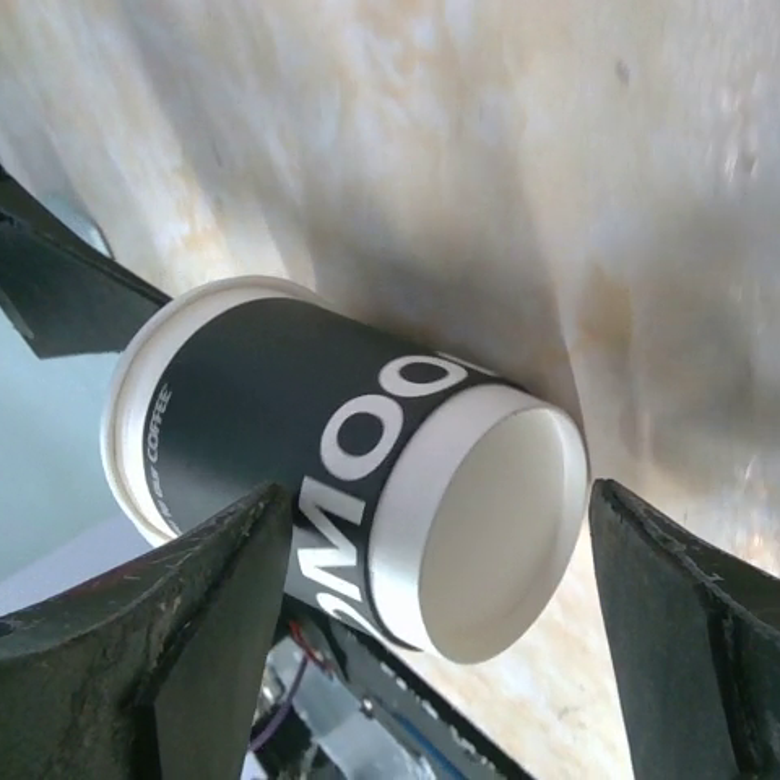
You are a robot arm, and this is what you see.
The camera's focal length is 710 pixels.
Operator: Can you see if the cup @ (268, 394) is left of the fingertips? Write 1 for yes and 0 for no.
Robot: 1
Operator: By how much should the gripper move forward to bring its tips level with the cup @ (268, 394) in inches?
Robot: Roughly 1.0 in.
